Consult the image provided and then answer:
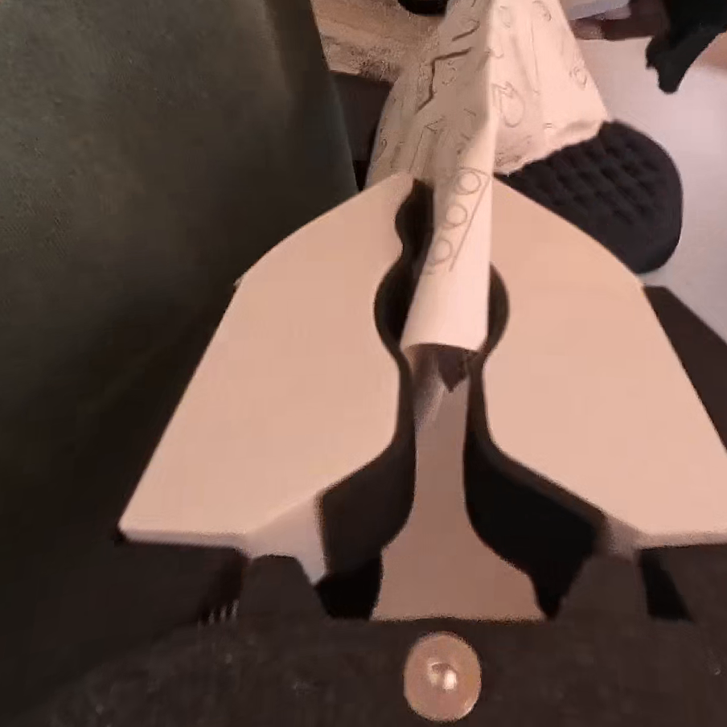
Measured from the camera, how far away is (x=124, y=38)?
16.6cm

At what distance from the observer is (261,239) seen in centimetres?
23.4

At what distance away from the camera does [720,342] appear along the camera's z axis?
8.2 cm

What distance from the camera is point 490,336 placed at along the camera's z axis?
0.10 m

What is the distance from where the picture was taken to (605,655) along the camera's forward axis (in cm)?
5.5

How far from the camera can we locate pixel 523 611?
241 mm

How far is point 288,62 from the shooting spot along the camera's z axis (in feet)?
0.79

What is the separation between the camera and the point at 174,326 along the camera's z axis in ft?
0.65

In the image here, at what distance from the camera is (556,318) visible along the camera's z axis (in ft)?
0.29

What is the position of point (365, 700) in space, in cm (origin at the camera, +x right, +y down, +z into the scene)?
(0.1, 2.4, 5.6)
